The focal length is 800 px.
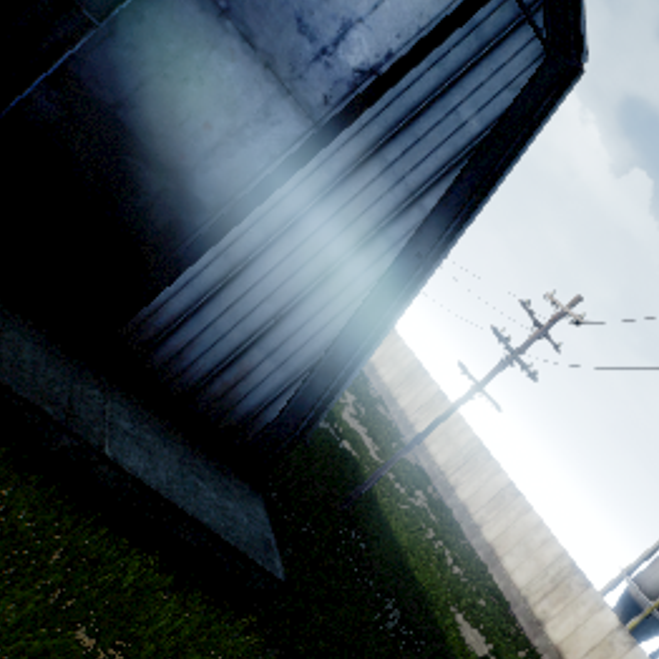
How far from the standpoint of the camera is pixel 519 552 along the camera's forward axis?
37.2 m

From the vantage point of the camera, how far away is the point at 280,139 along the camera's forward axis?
15.5 meters

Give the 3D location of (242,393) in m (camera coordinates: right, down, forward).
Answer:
(-1.72, 1.38, 17.31)

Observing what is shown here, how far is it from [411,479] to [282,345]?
23.4 meters

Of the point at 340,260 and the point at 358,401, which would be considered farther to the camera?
the point at 358,401

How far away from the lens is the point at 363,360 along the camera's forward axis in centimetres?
1721

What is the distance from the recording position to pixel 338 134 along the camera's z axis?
611 inches

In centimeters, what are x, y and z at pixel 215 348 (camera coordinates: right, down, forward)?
(-219, 42, 1679)

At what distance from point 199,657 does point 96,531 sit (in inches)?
96.1

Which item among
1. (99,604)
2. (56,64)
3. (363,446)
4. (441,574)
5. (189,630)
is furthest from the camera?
(363,446)

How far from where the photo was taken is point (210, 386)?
56.1 ft

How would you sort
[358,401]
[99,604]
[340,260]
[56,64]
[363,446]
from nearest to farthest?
[99,604] → [56,64] → [340,260] → [363,446] → [358,401]

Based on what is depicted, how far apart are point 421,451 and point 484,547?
9655 millimetres

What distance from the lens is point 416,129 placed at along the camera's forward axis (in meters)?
16.0

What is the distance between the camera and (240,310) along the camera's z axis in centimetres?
1660

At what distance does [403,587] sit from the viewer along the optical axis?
22895 mm

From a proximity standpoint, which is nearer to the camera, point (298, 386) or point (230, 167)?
point (230, 167)

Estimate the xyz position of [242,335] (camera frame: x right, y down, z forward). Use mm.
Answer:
(-1653, 166, 16819)

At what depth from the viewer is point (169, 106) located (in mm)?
14930

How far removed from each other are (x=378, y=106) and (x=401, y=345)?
4259cm

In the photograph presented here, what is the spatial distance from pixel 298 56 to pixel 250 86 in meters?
1.01

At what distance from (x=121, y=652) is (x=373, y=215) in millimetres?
9348

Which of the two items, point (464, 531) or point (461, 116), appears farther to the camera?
point (464, 531)
